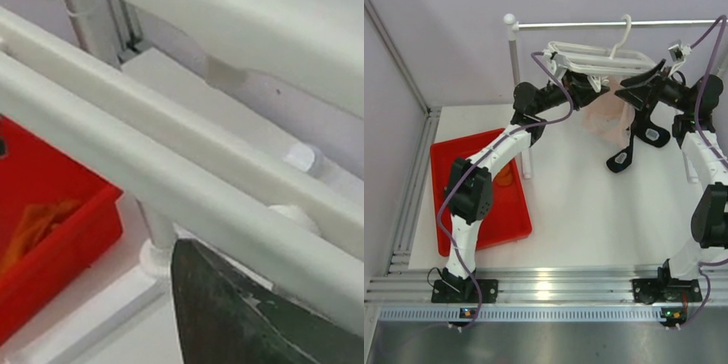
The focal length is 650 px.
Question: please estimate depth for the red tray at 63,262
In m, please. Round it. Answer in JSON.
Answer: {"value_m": 0.62}

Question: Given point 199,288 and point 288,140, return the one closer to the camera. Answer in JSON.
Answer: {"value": "point 199,288"}

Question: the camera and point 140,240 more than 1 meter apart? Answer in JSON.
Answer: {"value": false}

